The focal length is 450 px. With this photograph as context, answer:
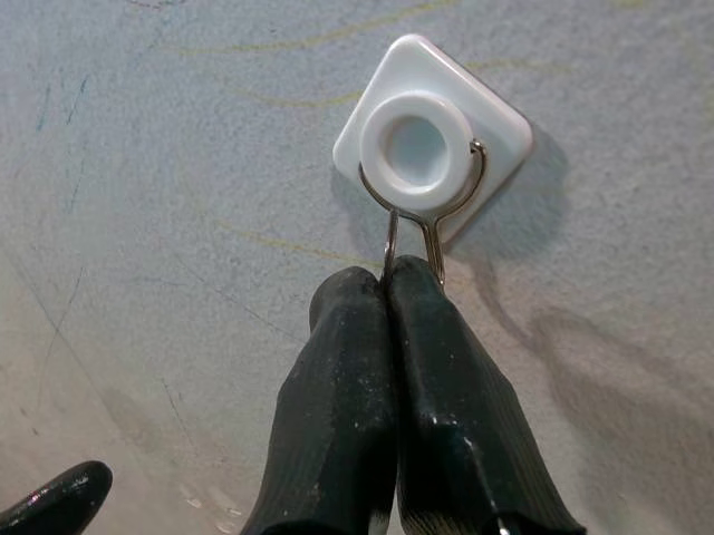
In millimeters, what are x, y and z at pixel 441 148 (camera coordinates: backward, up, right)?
(-115, 28, 22)

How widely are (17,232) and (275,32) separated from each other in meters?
0.216

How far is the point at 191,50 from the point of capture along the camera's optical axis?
0.485 ft

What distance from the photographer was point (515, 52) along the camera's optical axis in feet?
0.336

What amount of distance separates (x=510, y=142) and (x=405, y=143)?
0.026 metres

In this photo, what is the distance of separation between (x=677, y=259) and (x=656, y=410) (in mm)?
45

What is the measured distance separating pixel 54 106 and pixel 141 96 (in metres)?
0.056

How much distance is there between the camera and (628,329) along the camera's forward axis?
0.117 meters

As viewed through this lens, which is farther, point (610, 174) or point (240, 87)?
point (240, 87)

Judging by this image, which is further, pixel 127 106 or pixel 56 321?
pixel 56 321

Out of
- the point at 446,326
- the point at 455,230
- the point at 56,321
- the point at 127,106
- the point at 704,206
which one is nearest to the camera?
the point at 446,326

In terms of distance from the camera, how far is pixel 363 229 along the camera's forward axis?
0.143 metres

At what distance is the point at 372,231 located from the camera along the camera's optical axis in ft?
0.466

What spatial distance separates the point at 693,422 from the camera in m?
0.119

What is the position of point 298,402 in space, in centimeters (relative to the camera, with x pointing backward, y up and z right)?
(-6.2, -1.9, -0.8)

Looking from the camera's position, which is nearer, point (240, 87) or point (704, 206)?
point (704, 206)

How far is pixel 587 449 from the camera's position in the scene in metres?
0.139

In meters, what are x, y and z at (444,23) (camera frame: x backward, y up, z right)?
(-0.107, 0.056, 0.021)

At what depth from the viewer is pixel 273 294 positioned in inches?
7.01

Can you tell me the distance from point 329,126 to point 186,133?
61mm

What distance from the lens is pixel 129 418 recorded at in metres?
0.297

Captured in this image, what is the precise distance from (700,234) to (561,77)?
47mm

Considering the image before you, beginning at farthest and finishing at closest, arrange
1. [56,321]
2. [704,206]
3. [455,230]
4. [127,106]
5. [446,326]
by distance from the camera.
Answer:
[56,321] → [127,106] → [455,230] → [704,206] → [446,326]
